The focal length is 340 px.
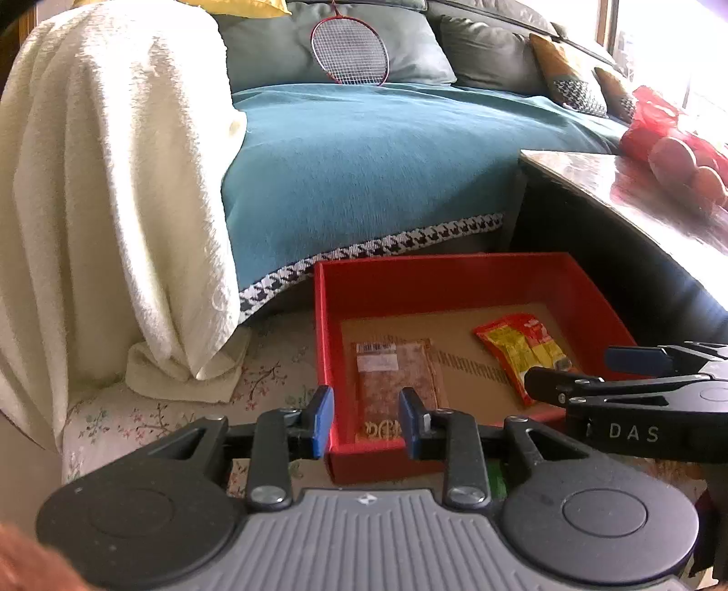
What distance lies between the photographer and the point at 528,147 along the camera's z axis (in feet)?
1.290

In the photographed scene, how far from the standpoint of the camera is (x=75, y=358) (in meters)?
0.239

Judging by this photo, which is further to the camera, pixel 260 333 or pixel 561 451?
pixel 260 333

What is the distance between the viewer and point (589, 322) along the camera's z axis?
30.3 cm

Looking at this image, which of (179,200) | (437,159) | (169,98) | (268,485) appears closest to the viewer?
(268,485)

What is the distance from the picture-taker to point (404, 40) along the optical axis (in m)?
0.705

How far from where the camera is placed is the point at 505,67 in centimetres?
89.3

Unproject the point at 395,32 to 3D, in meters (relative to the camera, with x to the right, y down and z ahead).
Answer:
(0.079, -0.774, 0.687)

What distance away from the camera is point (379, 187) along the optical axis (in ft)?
0.999

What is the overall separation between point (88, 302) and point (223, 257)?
0.136m

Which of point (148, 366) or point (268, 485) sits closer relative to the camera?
point (268, 485)

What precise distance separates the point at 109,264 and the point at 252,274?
122 mm

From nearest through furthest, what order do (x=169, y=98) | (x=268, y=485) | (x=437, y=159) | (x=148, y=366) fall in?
(x=268, y=485) → (x=169, y=98) → (x=148, y=366) → (x=437, y=159)

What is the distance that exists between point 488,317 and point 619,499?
0.323 m

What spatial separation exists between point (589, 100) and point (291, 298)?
1.353 metres

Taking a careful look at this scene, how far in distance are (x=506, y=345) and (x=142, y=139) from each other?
1.151ft

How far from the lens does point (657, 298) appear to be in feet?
0.862

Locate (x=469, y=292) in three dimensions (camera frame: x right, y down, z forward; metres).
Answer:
(0.111, -0.024, 0.353)

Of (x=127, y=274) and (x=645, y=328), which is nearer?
(x=127, y=274)

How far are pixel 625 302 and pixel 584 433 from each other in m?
0.296

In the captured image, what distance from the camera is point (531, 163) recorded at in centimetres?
34.7

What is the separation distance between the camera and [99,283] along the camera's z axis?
0.210 meters

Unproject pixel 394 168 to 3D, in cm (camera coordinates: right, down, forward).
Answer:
(2.7, -14.2, 30.8)
